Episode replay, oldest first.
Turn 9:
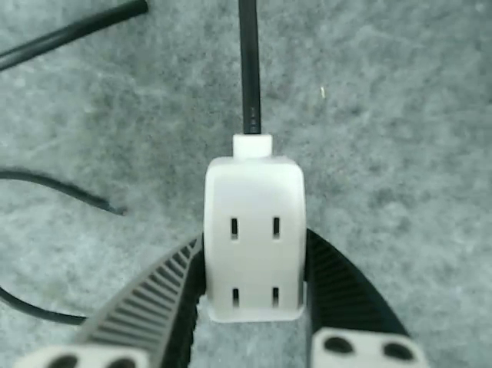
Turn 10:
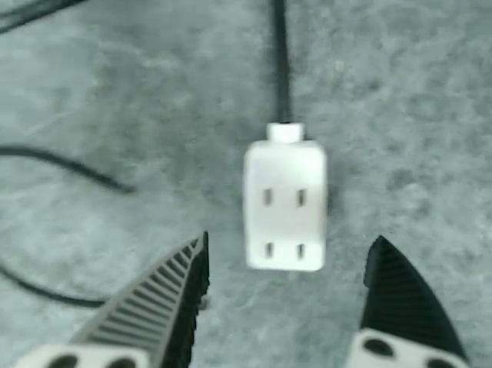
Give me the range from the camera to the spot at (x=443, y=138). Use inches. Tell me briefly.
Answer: 5.4 inches from the camera.
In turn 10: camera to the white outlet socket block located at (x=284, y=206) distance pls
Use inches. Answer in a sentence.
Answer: It's about 5.7 inches away.
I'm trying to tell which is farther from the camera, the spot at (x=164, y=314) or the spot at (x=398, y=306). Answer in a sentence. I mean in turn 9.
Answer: That's the spot at (x=398, y=306).
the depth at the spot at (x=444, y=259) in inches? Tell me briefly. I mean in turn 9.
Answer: Roughly 6.2 inches.
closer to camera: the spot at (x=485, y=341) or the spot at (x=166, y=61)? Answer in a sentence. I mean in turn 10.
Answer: I'd say the spot at (x=166, y=61).
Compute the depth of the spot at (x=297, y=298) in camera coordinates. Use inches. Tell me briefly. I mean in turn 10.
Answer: 6.5 inches or so.
